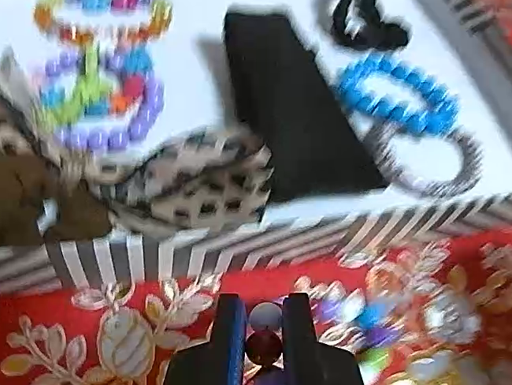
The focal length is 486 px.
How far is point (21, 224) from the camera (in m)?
0.150
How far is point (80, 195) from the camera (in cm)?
16.7
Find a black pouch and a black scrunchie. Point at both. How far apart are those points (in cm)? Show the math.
Black pouch: at (297, 112), depth ~ 19.8 cm
Black scrunchie: at (360, 9), depth ~ 30.0 cm
Offset across the image ~ 9.8 cm
Depth offset = 30.0 - 19.8 = 10.2 cm
Straight-line distance = sqrt(offset across the image**2 + depth offset**2) = sqrt(9.8**2 + 10.2**2) = 14.1 cm
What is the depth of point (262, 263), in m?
0.180
